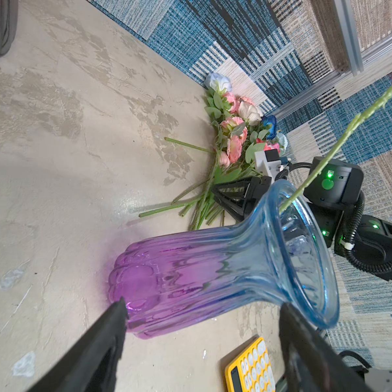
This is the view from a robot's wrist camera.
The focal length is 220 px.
Question: Moving forward 4 cm along where it's aimed, does the hand stay short of the vase near (208, 268)?
Answer: Yes

Question: Tell me if the tool tip is pointed at the vase near (208, 268) with no more than 2 cm of miss.
Answer: No

